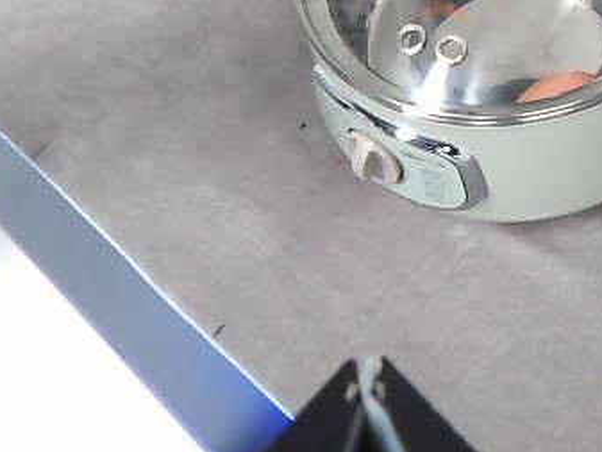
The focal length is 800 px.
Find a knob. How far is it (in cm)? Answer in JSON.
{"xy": [372, 159], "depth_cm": 44.9}
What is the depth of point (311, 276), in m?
0.532
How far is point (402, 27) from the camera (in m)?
0.537
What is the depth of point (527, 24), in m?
0.528
